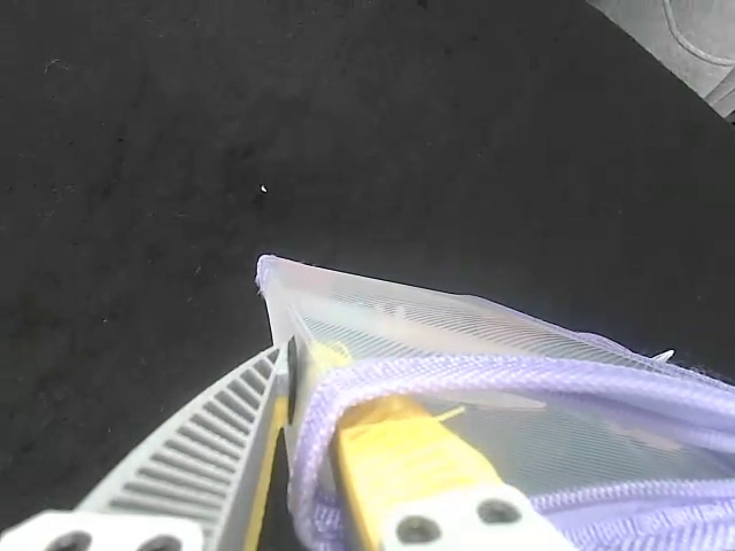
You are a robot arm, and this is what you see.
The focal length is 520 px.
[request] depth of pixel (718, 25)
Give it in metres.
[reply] Its depth is about 0.404 metres.
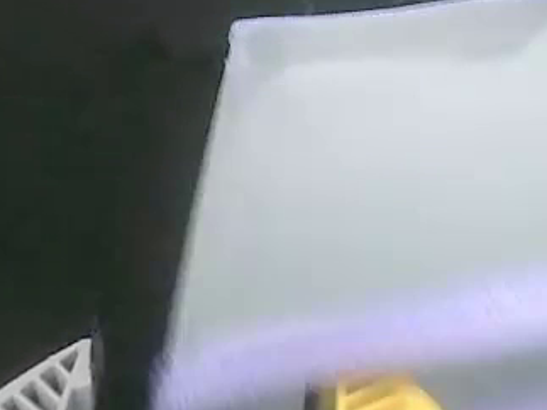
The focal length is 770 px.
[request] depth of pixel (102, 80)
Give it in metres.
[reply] Its depth is about 0.292 metres.
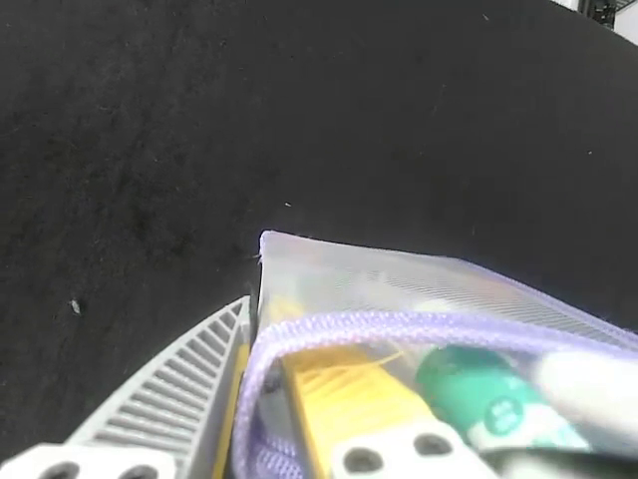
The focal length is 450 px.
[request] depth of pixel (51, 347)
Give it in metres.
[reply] Its depth is about 0.257 metres.
